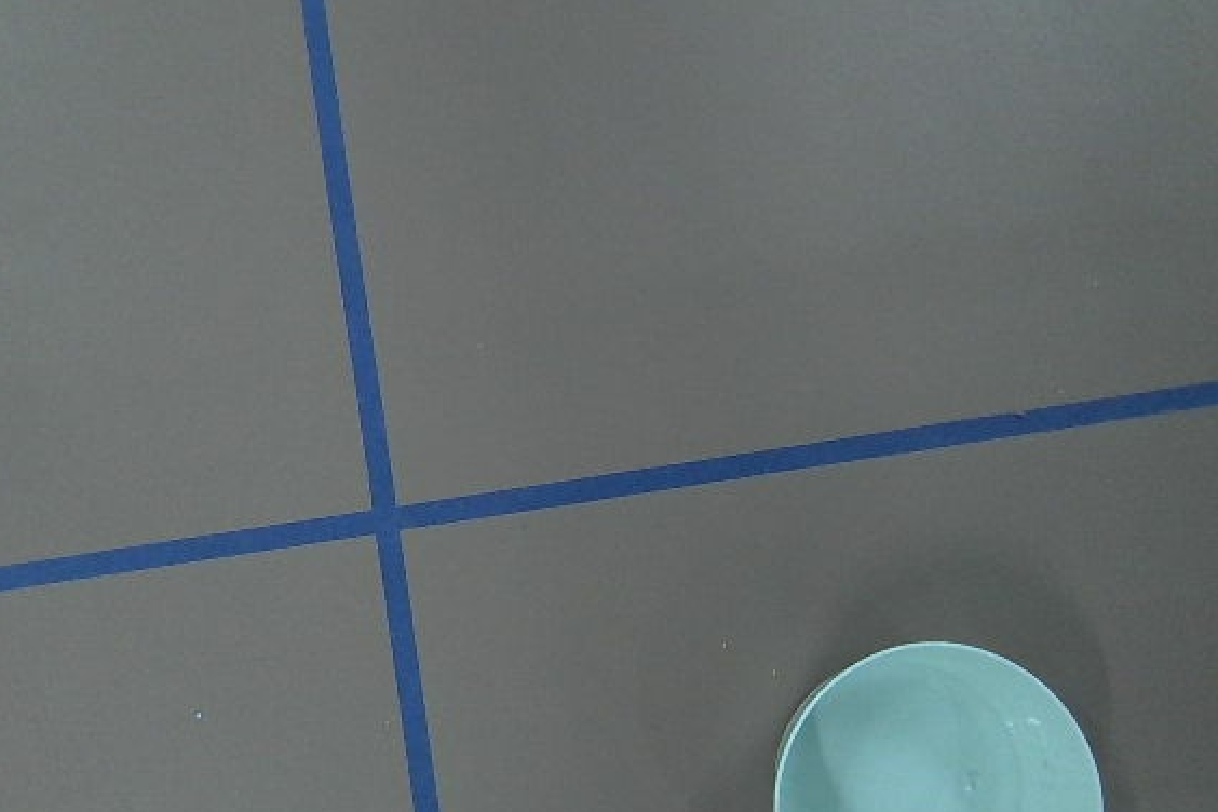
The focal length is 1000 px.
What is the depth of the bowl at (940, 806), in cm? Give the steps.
Actual size ≈ 12.4 cm
Edge pixels: (776, 810), (1102, 810)
Apparent size = 1102 - 776 = 326 px
Distance = focal length * actual size / apparent size = 1000 * 12.4 / 326 = 38.0 cm
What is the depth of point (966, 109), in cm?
43.5
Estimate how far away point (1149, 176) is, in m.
0.43
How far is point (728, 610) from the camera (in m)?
0.42
